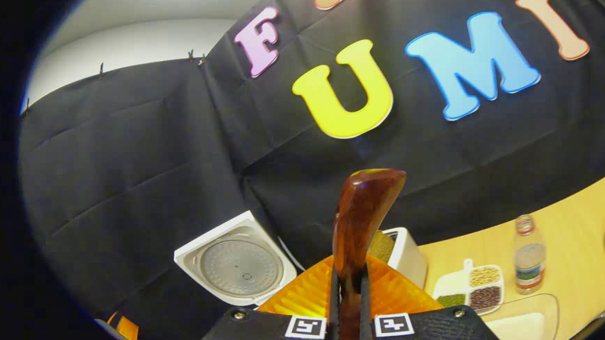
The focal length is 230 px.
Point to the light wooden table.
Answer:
(581, 254)

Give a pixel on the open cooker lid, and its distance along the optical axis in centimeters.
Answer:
(238, 265), 56.1 centimeters

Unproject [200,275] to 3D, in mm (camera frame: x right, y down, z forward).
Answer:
(-307, 333, 518)

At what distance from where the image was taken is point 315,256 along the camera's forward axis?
1.09 metres

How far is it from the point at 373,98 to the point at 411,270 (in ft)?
1.95

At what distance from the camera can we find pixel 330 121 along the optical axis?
798 mm

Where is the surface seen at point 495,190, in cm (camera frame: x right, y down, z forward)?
(61.6, 8.7, 52.4)

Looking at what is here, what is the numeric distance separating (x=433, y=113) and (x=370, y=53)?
316mm

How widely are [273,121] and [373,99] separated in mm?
475

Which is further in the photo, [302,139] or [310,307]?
[302,139]

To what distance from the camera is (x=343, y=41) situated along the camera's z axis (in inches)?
26.69

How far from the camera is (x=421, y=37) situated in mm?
515

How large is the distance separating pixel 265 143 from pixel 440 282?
943 mm

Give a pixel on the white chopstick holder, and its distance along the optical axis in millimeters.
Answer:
(406,254), 434 millimeters

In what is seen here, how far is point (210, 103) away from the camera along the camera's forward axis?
1317mm

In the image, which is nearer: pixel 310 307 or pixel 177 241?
pixel 310 307

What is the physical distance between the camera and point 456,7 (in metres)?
0.39

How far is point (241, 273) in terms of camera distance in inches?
22.16

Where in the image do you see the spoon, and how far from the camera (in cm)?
[359,220], 9.1 cm

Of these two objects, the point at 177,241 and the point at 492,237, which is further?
the point at 177,241

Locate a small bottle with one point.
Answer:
(529, 254)

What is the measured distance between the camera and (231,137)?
121.5cm
